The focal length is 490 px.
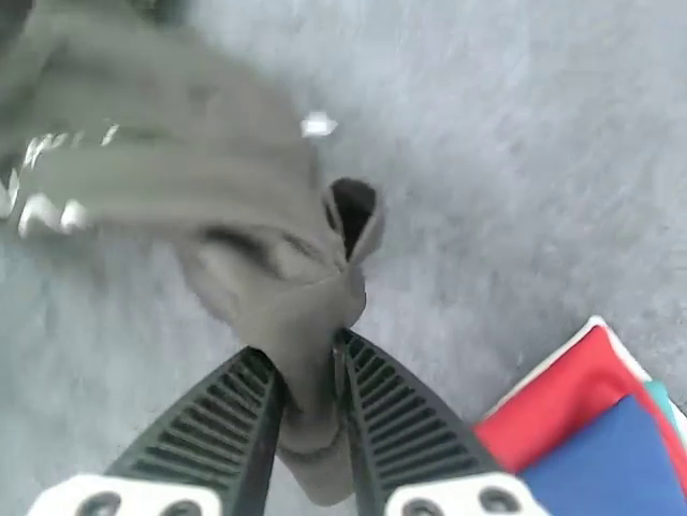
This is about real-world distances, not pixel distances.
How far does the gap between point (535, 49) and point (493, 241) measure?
111 mm

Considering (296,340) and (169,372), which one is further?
(169,372)

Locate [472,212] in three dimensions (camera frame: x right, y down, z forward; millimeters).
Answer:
(78, -23, 283)

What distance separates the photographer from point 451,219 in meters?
0.28

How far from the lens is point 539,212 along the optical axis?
287 mm

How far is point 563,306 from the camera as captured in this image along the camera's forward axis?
0.29 meters

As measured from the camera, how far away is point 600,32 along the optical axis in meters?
0.28

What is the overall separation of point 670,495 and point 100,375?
0.29 metres

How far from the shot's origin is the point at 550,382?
0.833 ft

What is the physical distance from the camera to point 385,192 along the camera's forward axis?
277 millimetres

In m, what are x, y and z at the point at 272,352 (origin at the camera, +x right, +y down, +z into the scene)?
(-0.016, 0.024, 0.120)

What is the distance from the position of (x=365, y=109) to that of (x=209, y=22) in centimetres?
9.4

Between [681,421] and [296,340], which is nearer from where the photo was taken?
[296,340]

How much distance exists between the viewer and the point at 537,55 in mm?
281

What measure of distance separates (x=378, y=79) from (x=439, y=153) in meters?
0.05

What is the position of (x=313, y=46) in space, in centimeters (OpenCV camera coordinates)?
(-1.3, -11.2, 26.7)

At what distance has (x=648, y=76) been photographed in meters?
0.29

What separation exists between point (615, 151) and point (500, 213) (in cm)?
7.9

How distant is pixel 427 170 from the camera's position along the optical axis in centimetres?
27.9
